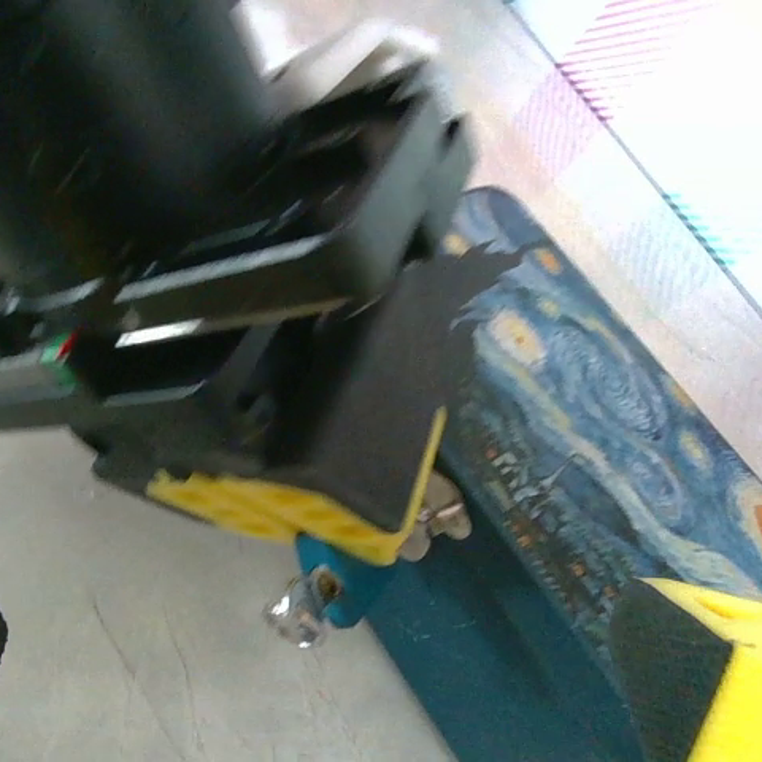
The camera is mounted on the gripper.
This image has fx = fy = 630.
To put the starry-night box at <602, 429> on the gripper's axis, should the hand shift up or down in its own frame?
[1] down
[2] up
[1] down
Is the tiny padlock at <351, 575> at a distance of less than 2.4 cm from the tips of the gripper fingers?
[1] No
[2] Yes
[1] No
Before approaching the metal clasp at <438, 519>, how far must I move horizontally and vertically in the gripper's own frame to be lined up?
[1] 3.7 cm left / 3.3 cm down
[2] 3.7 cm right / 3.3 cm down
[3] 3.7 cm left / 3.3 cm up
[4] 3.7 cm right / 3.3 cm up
[2] 3.7 cm right / 3.3 cm down
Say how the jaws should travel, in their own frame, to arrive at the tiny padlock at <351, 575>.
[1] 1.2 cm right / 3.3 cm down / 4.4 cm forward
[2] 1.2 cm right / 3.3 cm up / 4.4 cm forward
[1] 1.2 cm right / 3.3 cm down / 4.4 cm forward
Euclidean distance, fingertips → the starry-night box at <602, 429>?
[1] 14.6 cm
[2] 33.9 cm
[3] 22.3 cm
[1] 14.6 cm
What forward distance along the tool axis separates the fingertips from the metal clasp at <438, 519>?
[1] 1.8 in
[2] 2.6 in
[2] 2.6 in
